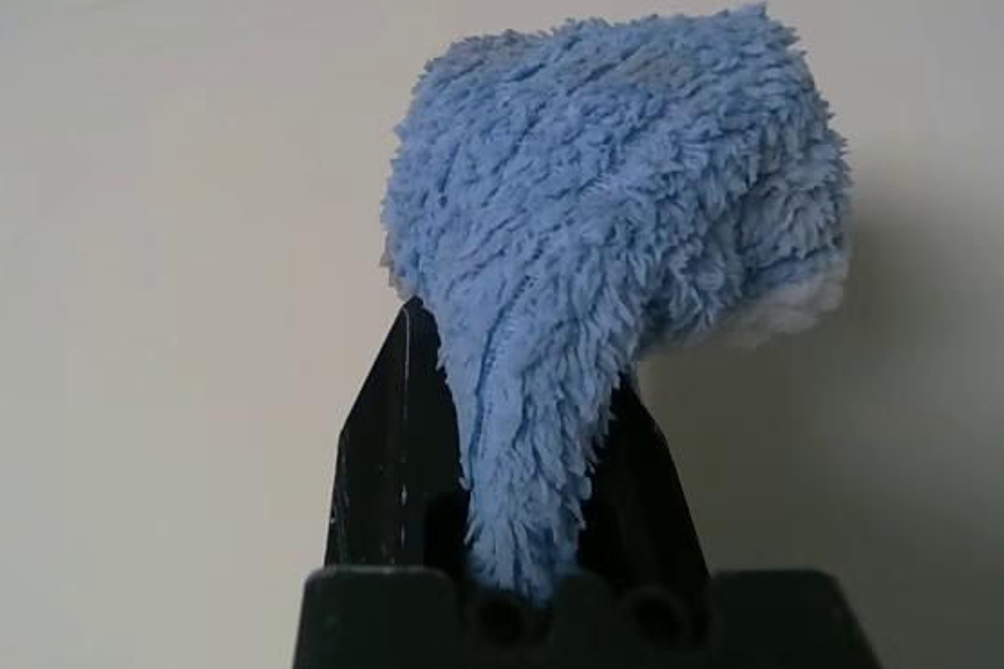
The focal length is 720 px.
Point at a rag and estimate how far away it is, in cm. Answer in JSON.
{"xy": [619, 190], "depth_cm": 8.2}
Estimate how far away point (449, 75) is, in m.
0.105
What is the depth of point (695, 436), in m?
0.172
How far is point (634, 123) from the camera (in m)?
0.086
